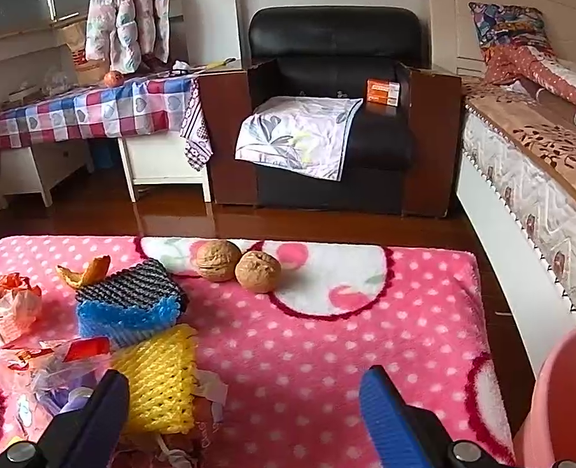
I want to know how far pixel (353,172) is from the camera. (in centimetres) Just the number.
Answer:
137
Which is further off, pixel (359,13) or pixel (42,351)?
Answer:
pixel (359,13)
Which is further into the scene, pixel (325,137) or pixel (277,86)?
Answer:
pixel (277,86)
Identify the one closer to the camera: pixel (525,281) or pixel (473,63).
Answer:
pixel (525,281)
